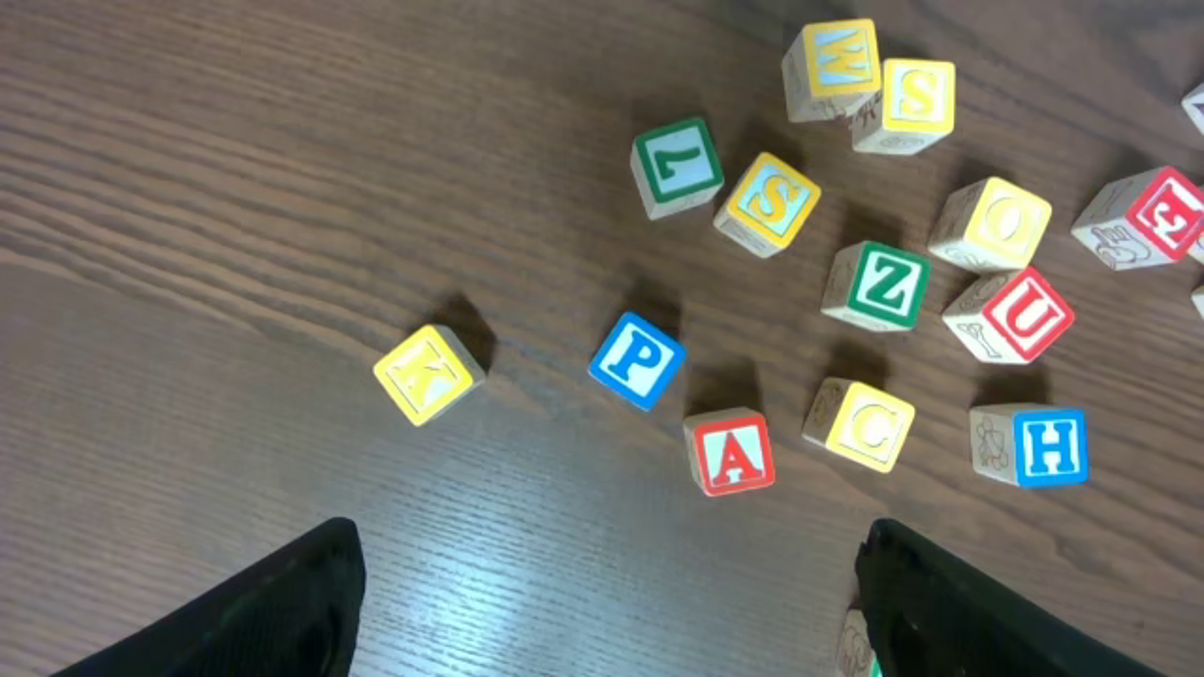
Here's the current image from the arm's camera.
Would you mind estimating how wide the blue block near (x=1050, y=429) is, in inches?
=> My estimate is 1.1 in.
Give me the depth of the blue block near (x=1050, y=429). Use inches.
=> About 9.8 in from the camera.
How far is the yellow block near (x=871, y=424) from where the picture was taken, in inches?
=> It's about 9.8 in away.
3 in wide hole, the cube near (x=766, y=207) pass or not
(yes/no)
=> Yes.
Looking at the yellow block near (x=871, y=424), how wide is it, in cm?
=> Around 2.9 cm, I'd say.
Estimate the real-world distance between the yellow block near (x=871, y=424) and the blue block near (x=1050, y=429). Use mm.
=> The distance is about 75 mm.
